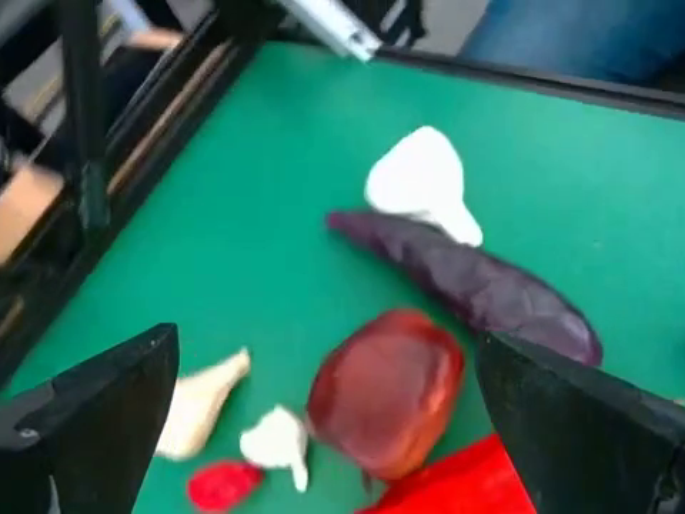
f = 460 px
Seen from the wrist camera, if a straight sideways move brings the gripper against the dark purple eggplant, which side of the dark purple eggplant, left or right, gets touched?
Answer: left
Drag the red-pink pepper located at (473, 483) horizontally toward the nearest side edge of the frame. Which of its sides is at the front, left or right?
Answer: right
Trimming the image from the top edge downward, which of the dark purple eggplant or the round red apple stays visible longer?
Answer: the round red apple
